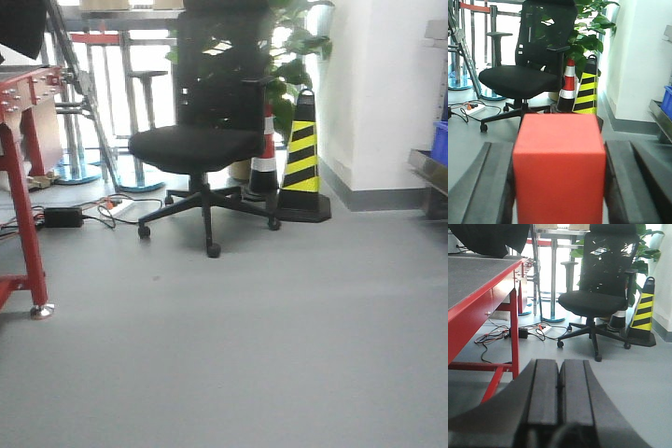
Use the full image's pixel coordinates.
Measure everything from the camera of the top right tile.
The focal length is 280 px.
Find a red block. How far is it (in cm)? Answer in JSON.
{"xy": [559, 169], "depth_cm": 9.0}
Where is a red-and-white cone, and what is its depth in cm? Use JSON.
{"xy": [568, 84], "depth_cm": 249.9}
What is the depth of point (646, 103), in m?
2.205
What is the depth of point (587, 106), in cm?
223.9
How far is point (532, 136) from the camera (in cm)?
9.7
